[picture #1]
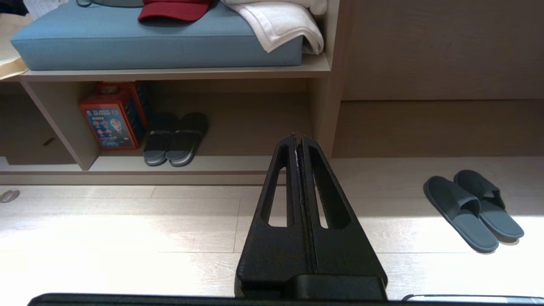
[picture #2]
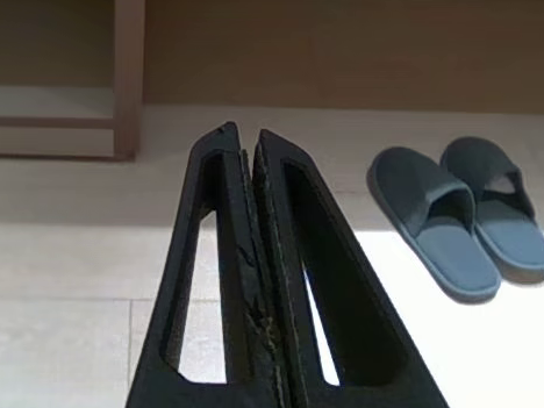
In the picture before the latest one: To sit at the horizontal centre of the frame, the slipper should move left.
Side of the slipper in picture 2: right.
